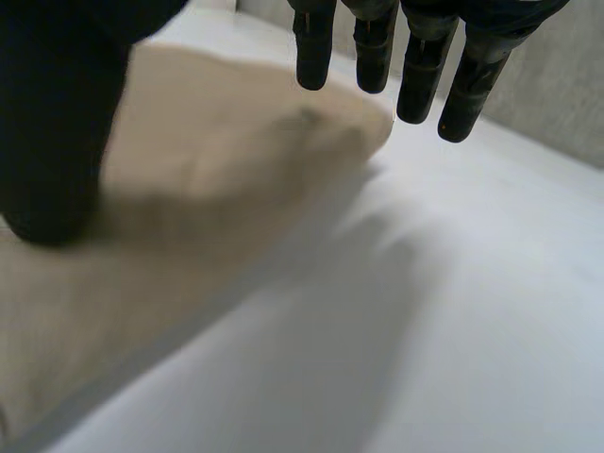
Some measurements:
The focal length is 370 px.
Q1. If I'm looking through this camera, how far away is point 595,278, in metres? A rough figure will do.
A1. 0.26

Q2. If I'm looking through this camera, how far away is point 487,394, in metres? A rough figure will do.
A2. 0.17

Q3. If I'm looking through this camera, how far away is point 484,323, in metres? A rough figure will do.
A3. 0.21

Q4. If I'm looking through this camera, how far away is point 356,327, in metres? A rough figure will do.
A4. 0.19

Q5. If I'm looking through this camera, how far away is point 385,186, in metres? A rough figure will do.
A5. 0.29

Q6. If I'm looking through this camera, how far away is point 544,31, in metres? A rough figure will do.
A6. 0.48

